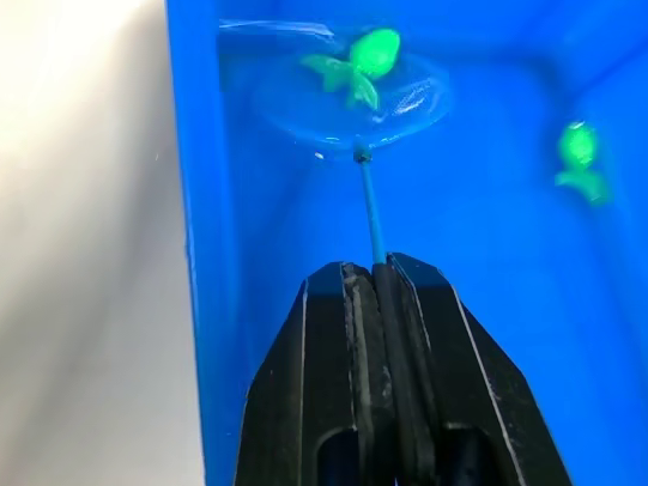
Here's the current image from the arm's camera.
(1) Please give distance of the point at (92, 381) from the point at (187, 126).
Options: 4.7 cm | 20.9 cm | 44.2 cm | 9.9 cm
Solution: 9.9 cm
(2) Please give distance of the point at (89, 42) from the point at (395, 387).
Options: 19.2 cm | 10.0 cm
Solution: 19.2 cm
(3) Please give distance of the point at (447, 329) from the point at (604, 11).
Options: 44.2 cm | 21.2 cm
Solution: 21.2 cm
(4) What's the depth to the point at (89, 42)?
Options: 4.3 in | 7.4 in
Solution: 7.4 in
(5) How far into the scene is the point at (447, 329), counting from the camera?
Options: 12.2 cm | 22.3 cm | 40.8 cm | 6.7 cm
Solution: 6.7 cm
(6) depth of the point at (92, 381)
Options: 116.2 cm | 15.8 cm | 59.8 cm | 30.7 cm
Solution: 15.8 cm
